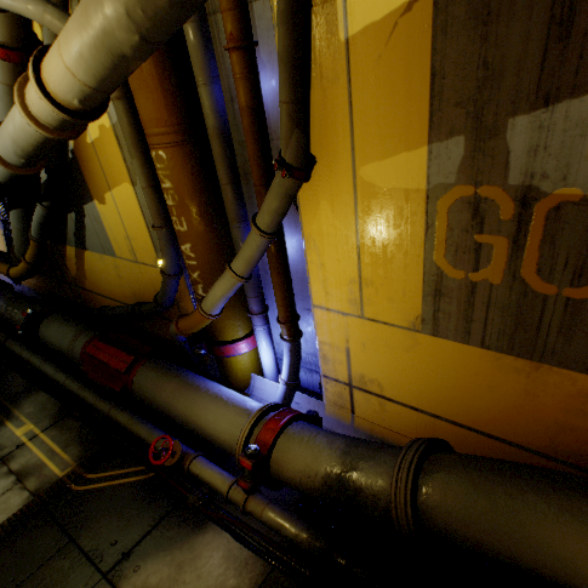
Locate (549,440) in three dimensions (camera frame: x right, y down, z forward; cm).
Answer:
(236, 136, 341)

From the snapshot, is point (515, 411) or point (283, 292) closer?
point (515, 411)

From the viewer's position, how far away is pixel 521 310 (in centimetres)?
308

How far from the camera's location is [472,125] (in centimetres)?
277

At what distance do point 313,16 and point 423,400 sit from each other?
3.67 meters

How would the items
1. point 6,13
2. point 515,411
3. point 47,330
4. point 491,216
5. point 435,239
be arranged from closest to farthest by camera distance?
point 491,216 < point 435,239 < point 515,411 < point 6,13 < point 47,330

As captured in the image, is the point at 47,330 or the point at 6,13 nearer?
the point at 6,13

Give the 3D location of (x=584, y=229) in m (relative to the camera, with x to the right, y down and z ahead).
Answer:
(1.97, -0.42, 2.60)

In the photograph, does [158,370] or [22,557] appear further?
[158,370]

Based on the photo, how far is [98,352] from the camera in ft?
21.6

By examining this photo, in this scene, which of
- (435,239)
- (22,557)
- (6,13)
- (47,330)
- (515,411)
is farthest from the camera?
(47,330)

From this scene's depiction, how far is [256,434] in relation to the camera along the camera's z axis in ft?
14.8

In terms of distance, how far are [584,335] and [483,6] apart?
7.71 ft

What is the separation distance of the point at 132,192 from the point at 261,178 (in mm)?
2537

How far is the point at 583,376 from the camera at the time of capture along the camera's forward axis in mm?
2996

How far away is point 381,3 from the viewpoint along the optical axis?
9.23ft

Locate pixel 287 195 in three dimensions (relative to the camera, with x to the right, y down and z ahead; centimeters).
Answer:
(-5, -87, 359)

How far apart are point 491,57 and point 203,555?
16.8 ft

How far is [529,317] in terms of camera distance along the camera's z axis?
307 centimetres

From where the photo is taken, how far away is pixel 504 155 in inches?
107

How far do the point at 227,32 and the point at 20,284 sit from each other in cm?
1100

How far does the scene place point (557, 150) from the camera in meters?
2.53

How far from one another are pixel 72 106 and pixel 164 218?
1.79 meters
